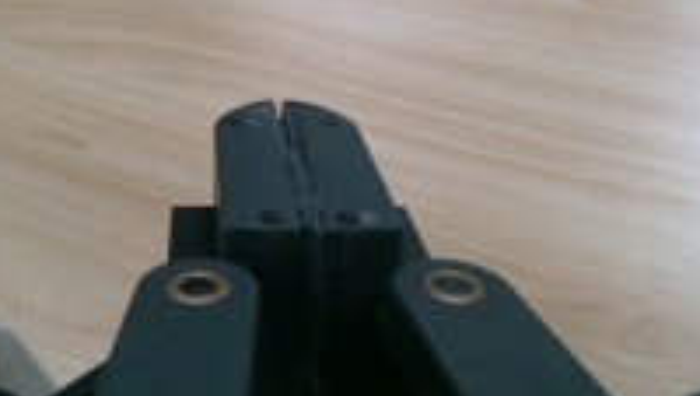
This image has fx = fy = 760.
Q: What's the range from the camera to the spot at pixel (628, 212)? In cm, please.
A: ~25.8 cm
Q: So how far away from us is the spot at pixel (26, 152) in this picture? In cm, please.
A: ~29.5 cm
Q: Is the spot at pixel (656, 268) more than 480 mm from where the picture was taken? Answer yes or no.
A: no
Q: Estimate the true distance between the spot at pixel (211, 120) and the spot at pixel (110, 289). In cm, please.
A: ~8.5 cm
